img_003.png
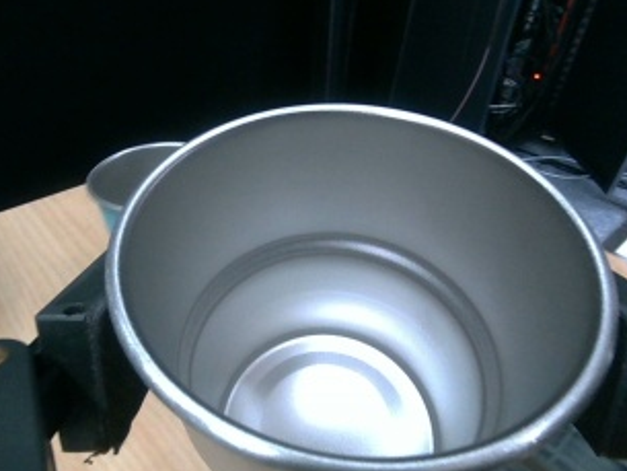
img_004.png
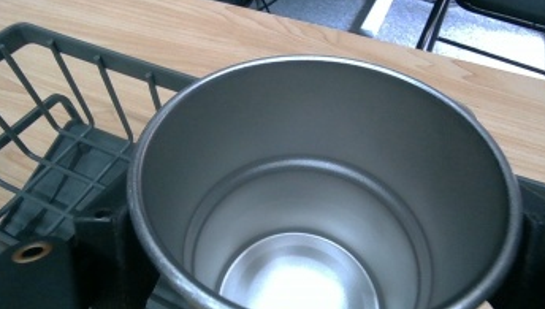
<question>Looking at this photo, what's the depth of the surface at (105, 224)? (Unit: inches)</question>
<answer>Roughly 2.5 in.</answer>
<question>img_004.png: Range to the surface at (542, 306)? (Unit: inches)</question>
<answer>Roughly 2.6 in.</answer>
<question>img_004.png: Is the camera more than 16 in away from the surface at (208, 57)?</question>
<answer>No.</answer>
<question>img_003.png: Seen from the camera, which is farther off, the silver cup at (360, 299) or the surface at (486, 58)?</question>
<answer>The surface at (486, 58).</answer>
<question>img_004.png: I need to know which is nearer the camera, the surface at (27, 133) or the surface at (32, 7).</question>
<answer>The surface at (27, 133).</answer>
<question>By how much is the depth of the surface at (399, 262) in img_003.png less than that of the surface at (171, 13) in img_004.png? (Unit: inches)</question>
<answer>9.5 in.</answer>
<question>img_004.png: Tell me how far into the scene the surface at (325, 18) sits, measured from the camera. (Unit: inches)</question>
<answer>Roughly 60.3 in.</answer>
